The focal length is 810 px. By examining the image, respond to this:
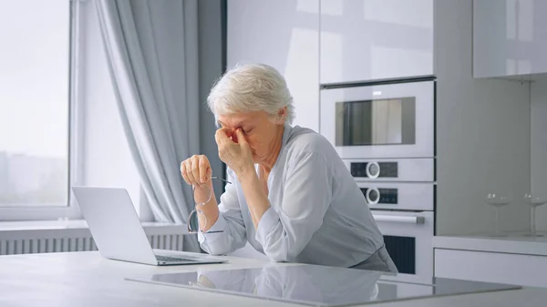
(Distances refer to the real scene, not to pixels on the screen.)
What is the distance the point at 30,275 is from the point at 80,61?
2.51 meters

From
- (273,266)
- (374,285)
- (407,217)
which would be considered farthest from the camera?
(407,217)

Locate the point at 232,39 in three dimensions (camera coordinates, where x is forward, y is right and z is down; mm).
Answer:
(4191, -214, -588)

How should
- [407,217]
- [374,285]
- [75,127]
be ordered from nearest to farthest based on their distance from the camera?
[374,285] → [407,217] → [75,127]

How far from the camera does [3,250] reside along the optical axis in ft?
11.2

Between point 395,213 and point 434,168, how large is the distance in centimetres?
27

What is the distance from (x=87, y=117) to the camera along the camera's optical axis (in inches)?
168

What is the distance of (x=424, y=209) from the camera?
3.36m

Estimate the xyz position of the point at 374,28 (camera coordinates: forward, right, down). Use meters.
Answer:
(3.51, 0.44, -0.54)

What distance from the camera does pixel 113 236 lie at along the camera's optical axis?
2256 millimetres

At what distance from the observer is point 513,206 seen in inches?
145

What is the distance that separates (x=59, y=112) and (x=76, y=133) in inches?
5.4

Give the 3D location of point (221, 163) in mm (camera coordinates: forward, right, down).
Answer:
(4312, -278, 53)

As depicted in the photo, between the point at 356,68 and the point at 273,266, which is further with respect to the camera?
the point at 356,68

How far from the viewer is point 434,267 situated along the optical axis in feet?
10.9

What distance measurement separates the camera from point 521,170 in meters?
3.71

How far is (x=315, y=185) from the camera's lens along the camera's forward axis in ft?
7.44

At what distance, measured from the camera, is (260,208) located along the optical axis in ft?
7.41

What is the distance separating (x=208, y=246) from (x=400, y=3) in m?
1.49

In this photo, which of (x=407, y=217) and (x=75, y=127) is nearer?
(x=407, y=217)

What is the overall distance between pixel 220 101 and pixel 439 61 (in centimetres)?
123

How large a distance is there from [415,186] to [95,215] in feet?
5.00

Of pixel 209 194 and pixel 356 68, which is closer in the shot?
pixel 209 194
